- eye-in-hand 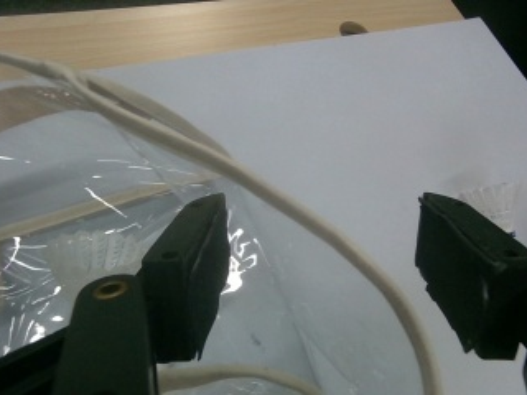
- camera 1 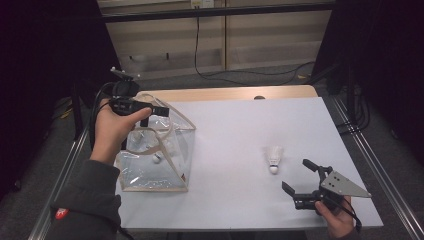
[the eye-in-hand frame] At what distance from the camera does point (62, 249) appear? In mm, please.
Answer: 289 millimeters.
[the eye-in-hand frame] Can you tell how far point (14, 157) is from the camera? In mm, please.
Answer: 311 millimeters.
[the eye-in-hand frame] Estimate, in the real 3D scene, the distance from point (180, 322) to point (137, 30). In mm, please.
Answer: 423 millimeters.
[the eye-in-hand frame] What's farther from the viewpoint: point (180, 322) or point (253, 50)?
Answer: Point (253, 50).
